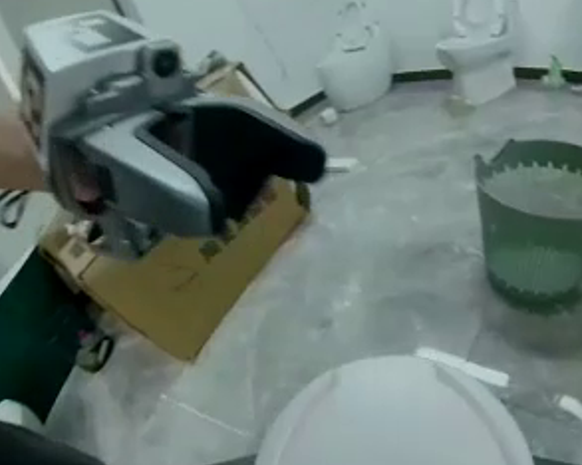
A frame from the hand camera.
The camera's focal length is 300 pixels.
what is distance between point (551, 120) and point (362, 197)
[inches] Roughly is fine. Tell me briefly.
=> Measured in 3D, the distance from point (551, 120) to point (362, 197) is 44 in.
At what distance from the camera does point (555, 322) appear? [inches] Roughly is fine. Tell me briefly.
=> Relative to the camera, point (555, 322) sits at a depth of 19 in.
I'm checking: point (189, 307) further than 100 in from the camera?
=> no
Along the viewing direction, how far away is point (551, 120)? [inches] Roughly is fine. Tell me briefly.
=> The distance between the lens and point (551, 120) is 47 in.
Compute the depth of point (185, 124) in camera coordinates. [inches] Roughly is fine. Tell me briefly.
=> From the viewpoint of this photo, point (185, 124) is 8 in away.
